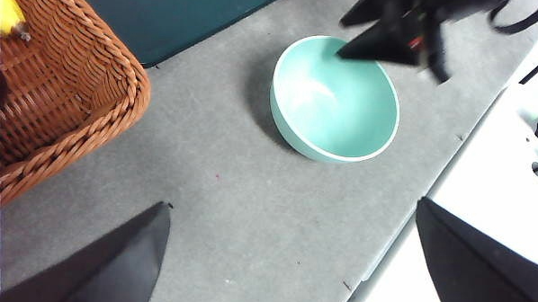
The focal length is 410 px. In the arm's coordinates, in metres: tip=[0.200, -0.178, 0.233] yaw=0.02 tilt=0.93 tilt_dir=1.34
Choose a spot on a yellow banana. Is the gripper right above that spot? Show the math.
Yellow banana: at (13, 22)
Going straight down, the gripper lands at: (204, 294)
Offset right in the picture ~ -0.157 m
Offset up in the picture ~ 0.162 m
Picture right, in the arm's axes = (cos(yaw), sin(yaw)) = (cos(0.02), sin(0.02)) = (1.000, 0.020)
Picture up, in the arm's axes = (-sin(yaw), cos(yaw)) = (-0.020, 1.000)
Move = offset right * picture right + offset up * picture up = -0.157 * (1.000, 0.020) + 0.162 * (-0.020, 1.000) = (-0.160, 0.159) m
Goal = tip + move = (0.200, -0.178) + (-0.160, 0.159) = (0.040, -0.019) m
Distance to move = sqrt((-0.160)**2 + 0.159**2) = 0.226 m
Lined up (within 0.02 m)? 0.226 >= 0.02, so no
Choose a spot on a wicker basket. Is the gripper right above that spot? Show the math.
Wicker basket: at (78, 85)
Going straight down, the gripper lands at: (204, 294)
Offset right in the picture ~ -0.113 m
Offset up in the picture ~ 0.139 m
Picture right, in the arm's axes = (cos(yaw), sin(yaw)) = (cos(0.02), sin(0.02)) = (1.000, 0.020)
Picture up, in the arm's axes = (-sin(yaw), cos(yaw)) = (-0.020, 1.000)
Move = offset right * picture right + offset up * picture up = -0.113 * (1.000, 0.020) + 0.139 * (-0.020, 1.000) = (-0.116, 0.137) m
Goal = tip + move = (0.200, -0.178) + (-0.116, 0.137) = (0.084, -0.041) m
Distance to move = sqrt((-0.116)**2 + 0.137**2) = 0.180 m
Lined up (within 0.02 m)? 0.180 >= 0.02, so no
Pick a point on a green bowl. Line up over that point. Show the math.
Green bowl: at (335, 103)
Going straight down, the gripper lands at: (204, 294)
Offset right in the picture ~ 0.114 m
Offset up in the picture ~ 0.183 m
Picture right, in the arm's axes = (cos(yaw), sin(yaw)) = (cos(0.02), sin(0.02)) = (1.000, 0.020)
Picture up, in the arm's axes = (-sin(yaw), cos(yaw)) = (-0.020, 1.000)
Move = offset right * picture right + offset up * picture up = 0.114 * (1.000, 0.020) + 0.183 * (-0.020, 1.000) = (0.110, 0.185) m
Goal = tip + move = (0.200, -0.178) + (0.110, 0.185) = (0.310, 0.007) m
Distance to move = sqrt(0.110**2 + 0.185**2) = 0.215 m
Lined up before moving (within 0.02 m)? 0.215 >= 0.02, so no
